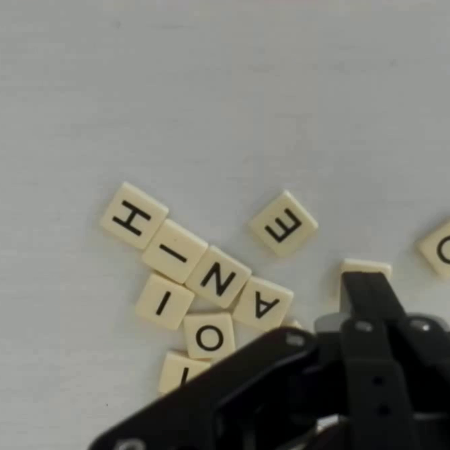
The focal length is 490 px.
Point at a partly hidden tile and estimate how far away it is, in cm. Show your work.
Pixel: (174, 250)
Opposite edges: (152, 238), (195, 265)
Span in the image = sqrt((195 - 152)^2 + (265 - 238)^2) = 51 px
Actual span ≈ 1.8 cm
Distance from the camera = focal length * actual span / span in the image = 490 * 1.8 / 51 = 17.3 cm
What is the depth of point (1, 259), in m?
0.18
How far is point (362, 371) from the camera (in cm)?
10.1
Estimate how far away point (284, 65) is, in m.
0.16
